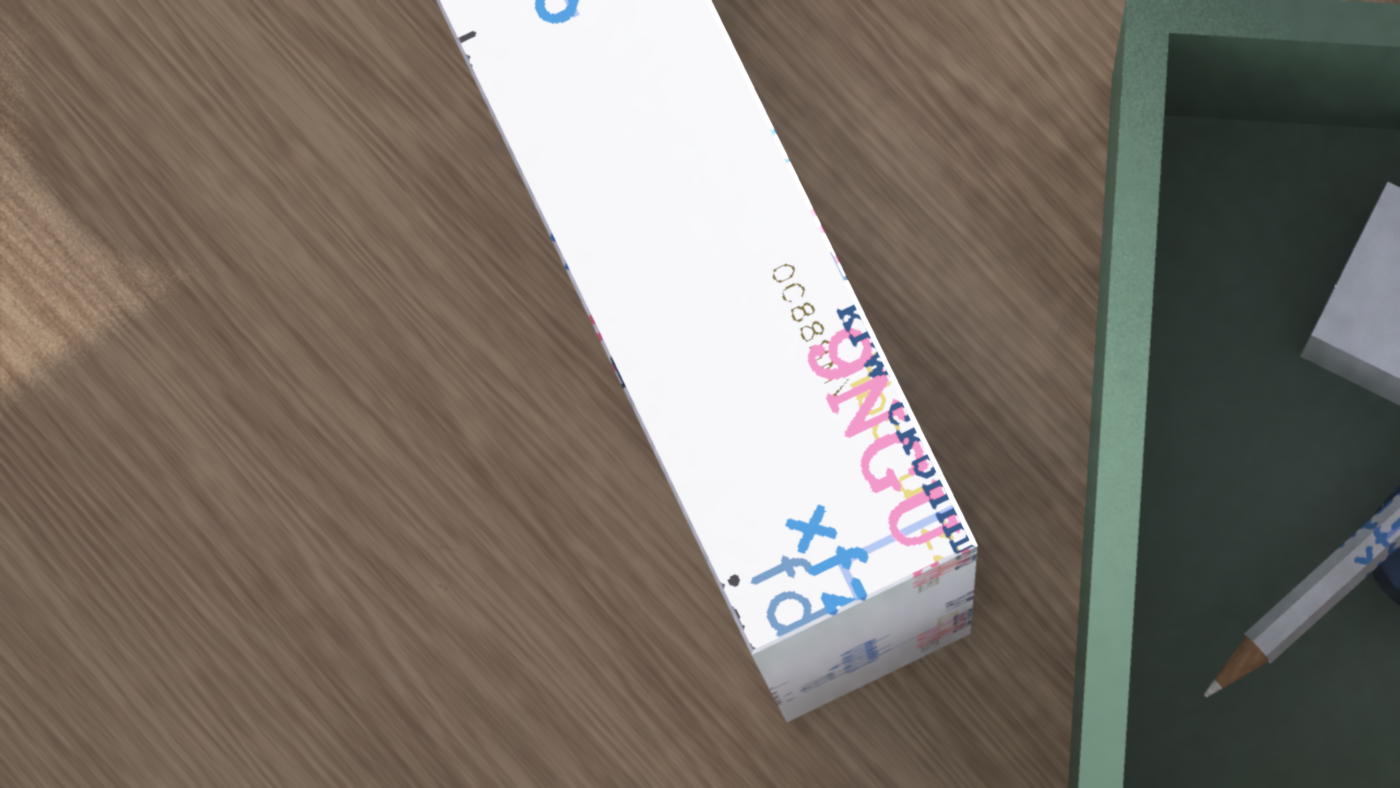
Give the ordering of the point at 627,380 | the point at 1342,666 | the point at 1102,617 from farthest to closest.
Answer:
the point at 1342,666 → the point at 1102,617 → the point at 627,380

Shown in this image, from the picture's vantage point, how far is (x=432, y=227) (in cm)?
140.9

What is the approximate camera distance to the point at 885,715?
138.8 centimetres

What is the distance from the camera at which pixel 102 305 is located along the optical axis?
141.0 centimetres

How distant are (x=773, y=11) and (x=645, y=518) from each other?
0.138 meters

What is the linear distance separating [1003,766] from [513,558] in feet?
0.455

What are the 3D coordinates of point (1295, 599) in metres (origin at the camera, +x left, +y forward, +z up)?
(-0.150, 1.348, -0.052)

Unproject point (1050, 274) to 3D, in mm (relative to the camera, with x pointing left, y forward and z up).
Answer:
(-92, 1400, 31)

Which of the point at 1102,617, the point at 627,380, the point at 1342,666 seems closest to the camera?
the point at 627,380

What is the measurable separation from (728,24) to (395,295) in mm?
113

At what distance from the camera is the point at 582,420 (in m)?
1.401

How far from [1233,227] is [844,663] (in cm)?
19.0

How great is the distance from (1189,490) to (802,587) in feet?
0.917

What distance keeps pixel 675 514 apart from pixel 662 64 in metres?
0.272

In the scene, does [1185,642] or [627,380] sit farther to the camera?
[1185,642]

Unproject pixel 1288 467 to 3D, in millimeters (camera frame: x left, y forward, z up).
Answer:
(-153, 1388, -19)

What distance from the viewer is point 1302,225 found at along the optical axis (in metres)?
1.395

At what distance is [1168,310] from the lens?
139.4 cm

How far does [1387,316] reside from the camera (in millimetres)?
1348

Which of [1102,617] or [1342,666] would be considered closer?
[1102,617]

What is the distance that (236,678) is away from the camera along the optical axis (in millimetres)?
1397

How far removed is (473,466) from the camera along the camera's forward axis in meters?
1.401
